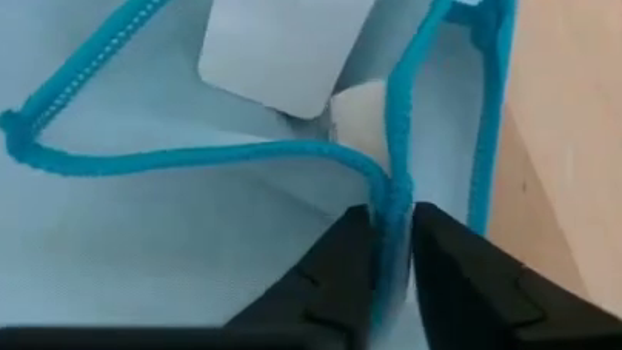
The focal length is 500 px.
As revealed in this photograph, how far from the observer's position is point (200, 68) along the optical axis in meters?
0.132

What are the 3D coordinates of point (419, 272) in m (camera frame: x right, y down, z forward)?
(0.021, 0.019, 0.097)

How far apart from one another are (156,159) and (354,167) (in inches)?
2.17

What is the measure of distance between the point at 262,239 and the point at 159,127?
4.2 cm

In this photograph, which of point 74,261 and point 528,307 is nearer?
point 528,307

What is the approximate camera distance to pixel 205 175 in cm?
13.9

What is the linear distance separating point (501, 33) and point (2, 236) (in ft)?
0.483

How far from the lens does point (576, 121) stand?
0.478 ft

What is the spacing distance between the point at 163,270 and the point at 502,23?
114 millimetres

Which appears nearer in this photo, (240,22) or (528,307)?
(528,307)

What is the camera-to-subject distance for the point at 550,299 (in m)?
0.064

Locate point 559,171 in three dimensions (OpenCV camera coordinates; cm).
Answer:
(7.5, -0.1, 14.6)

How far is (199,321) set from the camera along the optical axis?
0.142 metres

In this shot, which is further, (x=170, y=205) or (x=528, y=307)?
(x=170, y=205)

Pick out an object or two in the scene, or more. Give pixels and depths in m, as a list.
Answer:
- white tag (290,10): 0.117 m

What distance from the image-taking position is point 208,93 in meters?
0.136

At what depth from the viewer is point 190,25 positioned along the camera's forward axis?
135mm

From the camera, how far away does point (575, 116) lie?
146 millimetres
